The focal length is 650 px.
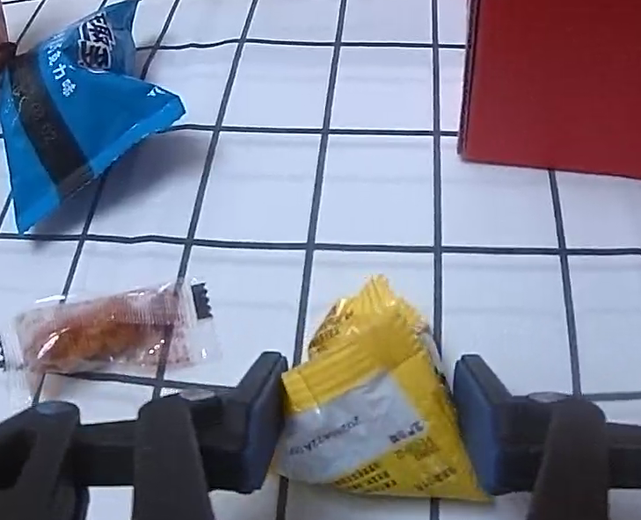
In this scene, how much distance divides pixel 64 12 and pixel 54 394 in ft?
0.614

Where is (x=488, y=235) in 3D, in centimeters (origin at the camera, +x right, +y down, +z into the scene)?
(4.9, -0.7, 18.9)

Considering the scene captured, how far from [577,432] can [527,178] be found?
5.06 inches

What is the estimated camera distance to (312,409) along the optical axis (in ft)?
0.405

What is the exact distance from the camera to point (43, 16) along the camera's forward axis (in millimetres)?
275

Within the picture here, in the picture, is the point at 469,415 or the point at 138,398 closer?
the point at 469,415

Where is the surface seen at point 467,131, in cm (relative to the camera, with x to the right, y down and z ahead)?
(4.4, -3.9, 19.2)

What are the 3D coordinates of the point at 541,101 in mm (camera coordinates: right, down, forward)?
(62, -45, 174)

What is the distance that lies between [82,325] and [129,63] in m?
0.104

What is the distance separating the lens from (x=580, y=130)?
17.9 cm

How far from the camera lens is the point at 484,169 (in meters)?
0.201

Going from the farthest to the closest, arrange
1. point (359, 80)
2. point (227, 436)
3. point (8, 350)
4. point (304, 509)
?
point (359, 80) > point (8, 350) > point (304, 509) > point (227, 436)

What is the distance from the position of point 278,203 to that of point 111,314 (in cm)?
6.2

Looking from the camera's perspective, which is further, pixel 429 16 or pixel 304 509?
pixel 429 16

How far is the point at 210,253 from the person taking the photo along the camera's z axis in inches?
7.69

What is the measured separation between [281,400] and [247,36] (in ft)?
0.563

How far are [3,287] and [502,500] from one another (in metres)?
0.162

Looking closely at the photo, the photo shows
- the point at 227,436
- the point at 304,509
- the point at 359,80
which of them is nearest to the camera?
the point at 227,436

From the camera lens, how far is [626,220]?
18.6 centimetres

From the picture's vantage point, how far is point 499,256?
18.5 centimetres

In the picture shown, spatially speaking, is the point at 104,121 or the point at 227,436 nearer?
the point at 227,436

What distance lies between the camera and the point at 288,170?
0.686 feet

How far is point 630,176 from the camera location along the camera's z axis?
0.194m
